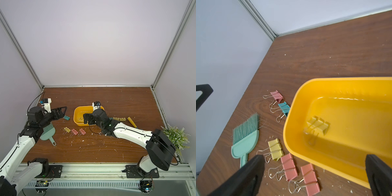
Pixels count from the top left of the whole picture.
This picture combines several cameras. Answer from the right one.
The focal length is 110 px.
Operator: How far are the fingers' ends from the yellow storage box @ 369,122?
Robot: 0.20 m
